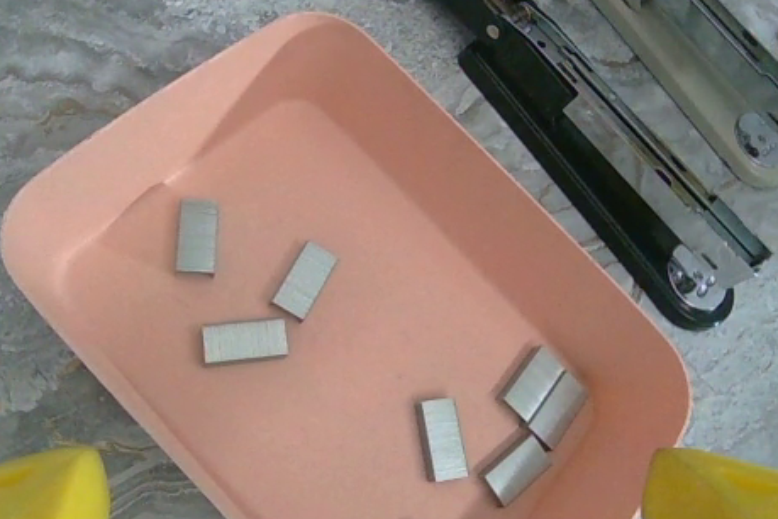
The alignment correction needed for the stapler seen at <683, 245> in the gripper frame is 12.2 centimeters to the right and 4.3 centimeters down.
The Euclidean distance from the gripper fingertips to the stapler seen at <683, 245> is 21.0 centimeters.
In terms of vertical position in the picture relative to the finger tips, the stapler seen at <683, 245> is further up.
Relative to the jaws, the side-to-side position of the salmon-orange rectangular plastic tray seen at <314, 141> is 2.2 centimeters to the left.
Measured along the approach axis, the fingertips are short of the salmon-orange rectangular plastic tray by 17.0 centimeters.
